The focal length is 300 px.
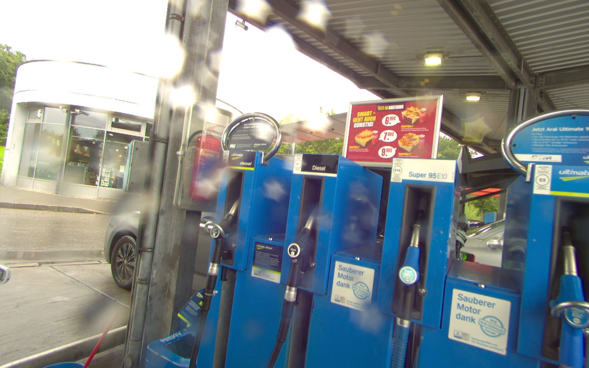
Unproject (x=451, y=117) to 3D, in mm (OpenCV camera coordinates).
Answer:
(641, -295, 1243)

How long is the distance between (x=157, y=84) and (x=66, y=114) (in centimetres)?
1390

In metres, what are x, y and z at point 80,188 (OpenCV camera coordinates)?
(-9.21, -0.15, 12.94)

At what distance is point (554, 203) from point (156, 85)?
2263 mm

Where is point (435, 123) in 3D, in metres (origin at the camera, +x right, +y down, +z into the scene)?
(0.56, -0.27, 1.22)

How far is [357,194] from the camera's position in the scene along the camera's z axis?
1.31m

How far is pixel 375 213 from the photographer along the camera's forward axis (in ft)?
5.13

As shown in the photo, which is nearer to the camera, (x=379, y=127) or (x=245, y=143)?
(x=379, y=127)

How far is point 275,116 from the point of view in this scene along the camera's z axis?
4.33 feet

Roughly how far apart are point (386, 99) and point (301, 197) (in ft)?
2.12

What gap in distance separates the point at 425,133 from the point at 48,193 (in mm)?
16161

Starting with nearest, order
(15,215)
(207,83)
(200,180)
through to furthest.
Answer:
(200,180)
(207,83)
(15,215)

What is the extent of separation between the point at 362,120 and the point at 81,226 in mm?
8642

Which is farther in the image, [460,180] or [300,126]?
[300,126]

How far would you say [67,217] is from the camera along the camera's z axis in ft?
28.4

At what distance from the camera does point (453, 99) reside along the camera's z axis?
48.5 inches

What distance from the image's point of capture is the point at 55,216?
336 inches

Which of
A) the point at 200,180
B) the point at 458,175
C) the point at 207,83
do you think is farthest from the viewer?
the point at 207,83

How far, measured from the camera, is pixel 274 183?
54.6 inches

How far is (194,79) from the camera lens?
199 cm

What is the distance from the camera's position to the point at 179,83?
2030 millimetres

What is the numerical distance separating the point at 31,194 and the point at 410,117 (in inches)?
566

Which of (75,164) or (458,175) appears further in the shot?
(75,164)
